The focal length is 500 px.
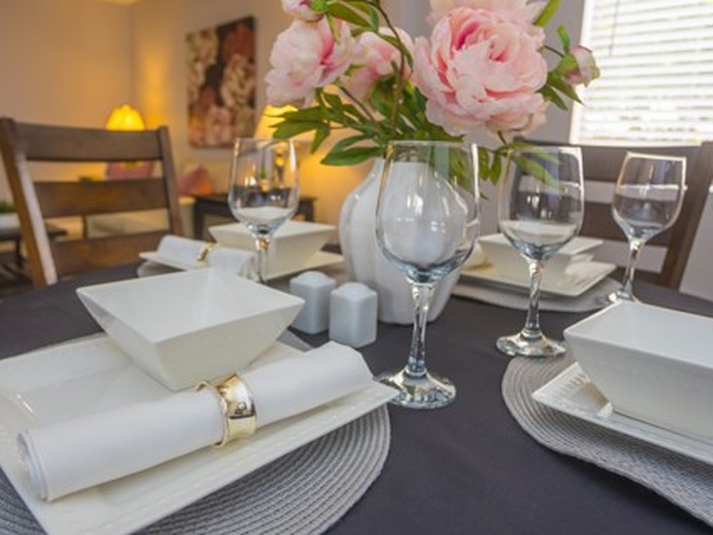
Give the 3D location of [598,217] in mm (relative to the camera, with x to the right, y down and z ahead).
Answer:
(615, -131, 1359)

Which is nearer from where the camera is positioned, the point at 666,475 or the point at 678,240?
the point at 666,475

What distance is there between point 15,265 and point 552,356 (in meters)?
3.45

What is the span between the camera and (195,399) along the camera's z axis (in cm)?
36

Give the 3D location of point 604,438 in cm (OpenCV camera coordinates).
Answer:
(21, 15, 46)

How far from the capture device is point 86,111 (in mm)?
5109

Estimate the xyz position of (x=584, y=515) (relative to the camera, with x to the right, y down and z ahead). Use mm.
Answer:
(160, 177, 376)

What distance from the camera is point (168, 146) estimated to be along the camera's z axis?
1.30m

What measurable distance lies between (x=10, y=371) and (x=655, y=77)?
2463 millimetres

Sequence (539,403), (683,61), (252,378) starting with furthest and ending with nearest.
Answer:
(683,61) → (539,403) → (252,378)

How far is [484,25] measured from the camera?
55 cm

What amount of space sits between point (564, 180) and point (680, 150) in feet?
2.80

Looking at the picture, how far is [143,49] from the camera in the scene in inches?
201

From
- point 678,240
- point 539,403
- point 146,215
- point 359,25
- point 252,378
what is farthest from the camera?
point 146,215

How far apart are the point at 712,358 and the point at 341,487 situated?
40 cm

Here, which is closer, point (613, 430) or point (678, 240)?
point (613, 430)

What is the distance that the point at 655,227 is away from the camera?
3.00ft

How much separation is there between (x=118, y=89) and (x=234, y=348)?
580 centimetres

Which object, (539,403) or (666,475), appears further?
(539,403)

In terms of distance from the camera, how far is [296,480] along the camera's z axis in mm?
377

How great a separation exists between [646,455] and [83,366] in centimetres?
52

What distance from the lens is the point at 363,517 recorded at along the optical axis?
35 centimetres

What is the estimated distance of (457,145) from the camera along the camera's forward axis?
1.63ft
